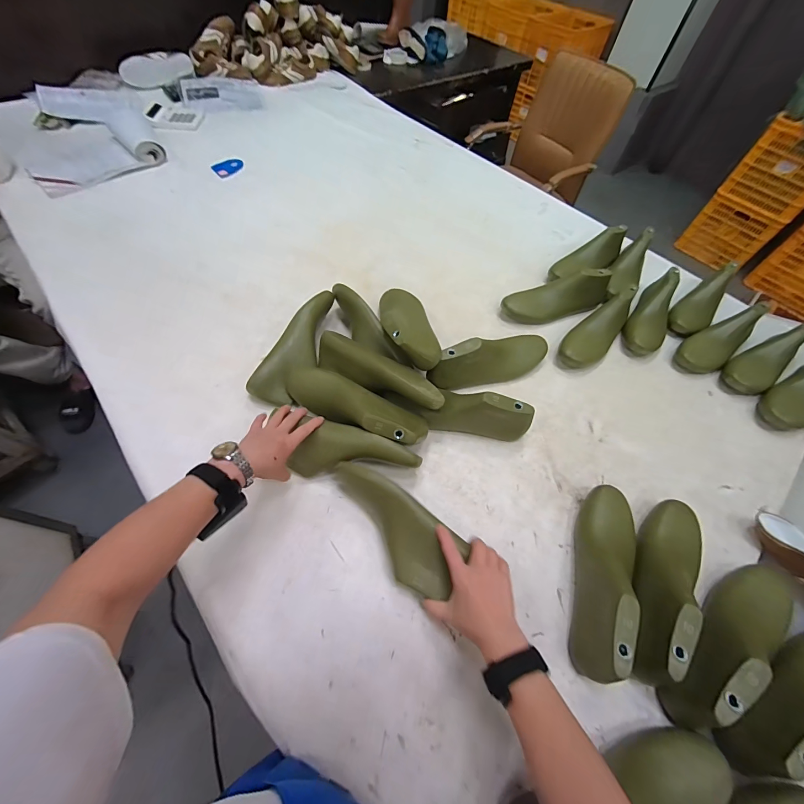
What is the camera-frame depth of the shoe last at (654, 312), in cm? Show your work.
Opposite edges: (676, 267), (632, 355)
Actual size across the line of sight ≈ 22.7 cm
Apparent size = sqrt((676 - 632)^2 + (355 - 267)^2) = 98 px
Focal length ≈ 340 px
Distance from the camera = focal length * actual size / apparent size = 340 * 22.7 / 98 = 78.8 cm
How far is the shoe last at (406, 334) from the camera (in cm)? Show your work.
Opposite edges: (388, 290), (429, 370)
Actual size across the line of sight ≈ 17.9 cm
Apparent size = sqrt((429 - 388)^2 + (370 - 290)^2) = 90 px
Distance from the camera = focal length * actual size / apparent size = 340 * 17.9 / 90 = 67.6 cm
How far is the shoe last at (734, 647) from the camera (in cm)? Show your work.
Opposite edges: (775, 568), (690, 729)
Actual size across the line of sight ≈ 23.8 cm
Apparent size = sqrt((775 - 690)^2 + (729 - 568)^2) = 182 px
Distance from the camera = focal length * actual size / apparent size = 340 * 23.8 / 182 = 44.5 cm
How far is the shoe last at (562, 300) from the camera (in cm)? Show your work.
Opposite edges: (502, 312), (611, 276)
Actual size across the line of sight ≈ 26.7 cm
Apparent size = sqrt((611 - 502)^2 + (312 - 276)^2) = 115 px
Distance from the camera = focal length * actual size / apparent size = 340 * 26.7 / 115 = 78.9 cm
